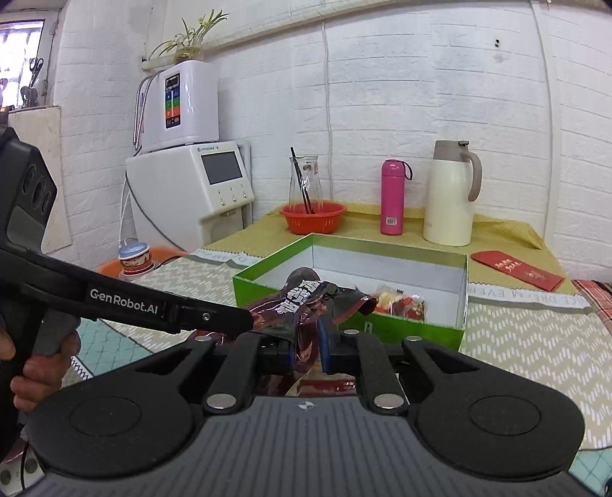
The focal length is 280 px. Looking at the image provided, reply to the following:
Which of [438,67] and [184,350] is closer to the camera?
[184,350]

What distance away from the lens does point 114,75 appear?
31.31 inches

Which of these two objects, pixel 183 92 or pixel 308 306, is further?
pixel 183 92

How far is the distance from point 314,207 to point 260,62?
0.549 m

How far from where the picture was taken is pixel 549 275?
0.430m

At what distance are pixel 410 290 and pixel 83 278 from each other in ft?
1.423

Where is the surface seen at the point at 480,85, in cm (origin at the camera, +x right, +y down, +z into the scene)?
(46.5, -44.4, 57.2)

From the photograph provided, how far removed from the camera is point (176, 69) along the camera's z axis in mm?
697

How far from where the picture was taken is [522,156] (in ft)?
1.914

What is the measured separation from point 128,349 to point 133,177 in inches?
32.21

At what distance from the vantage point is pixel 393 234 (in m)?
0.739

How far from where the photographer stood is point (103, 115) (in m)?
0.813

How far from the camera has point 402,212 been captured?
2.381 ft

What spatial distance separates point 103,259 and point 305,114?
36.76 inches

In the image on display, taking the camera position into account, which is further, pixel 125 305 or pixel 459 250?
pixel 459 250

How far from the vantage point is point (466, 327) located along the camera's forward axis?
0.327m

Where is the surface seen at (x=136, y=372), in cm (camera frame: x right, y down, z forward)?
(-4.6, 3.3, 6.1)
